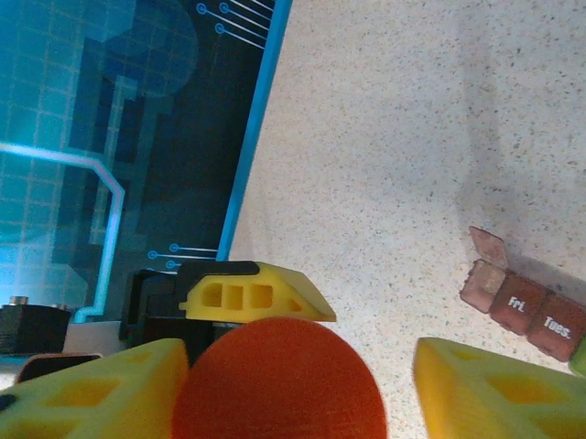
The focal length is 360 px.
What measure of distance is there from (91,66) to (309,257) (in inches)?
18.36

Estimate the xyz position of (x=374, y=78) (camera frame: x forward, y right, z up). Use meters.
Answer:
(0.442, 0.100, 0.180)

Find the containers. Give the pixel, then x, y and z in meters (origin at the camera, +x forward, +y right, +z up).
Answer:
(522, 302), at (0.260, 0.167, -0.058)

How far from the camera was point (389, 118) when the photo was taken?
416mm

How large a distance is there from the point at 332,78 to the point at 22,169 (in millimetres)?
501

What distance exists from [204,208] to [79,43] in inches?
13.72

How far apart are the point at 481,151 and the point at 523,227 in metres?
0.079

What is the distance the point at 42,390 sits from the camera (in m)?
0.065

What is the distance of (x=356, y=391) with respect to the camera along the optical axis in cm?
7.7

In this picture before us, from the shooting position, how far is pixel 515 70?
306 mm

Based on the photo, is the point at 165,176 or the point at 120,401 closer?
the point at 120,401

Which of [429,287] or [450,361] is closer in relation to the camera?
[450,361]

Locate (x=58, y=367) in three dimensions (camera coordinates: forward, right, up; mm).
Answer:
(116, -77, -47)

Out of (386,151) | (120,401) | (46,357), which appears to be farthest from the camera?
(386,151)

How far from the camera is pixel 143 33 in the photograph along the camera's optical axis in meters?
0.599

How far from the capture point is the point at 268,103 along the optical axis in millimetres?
657

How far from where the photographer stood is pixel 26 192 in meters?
0.569

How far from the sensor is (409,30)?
1.335 ft

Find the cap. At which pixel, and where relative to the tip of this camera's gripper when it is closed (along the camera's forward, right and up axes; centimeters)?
(279, 389), offset (-1.5, -0.5, -0.2)
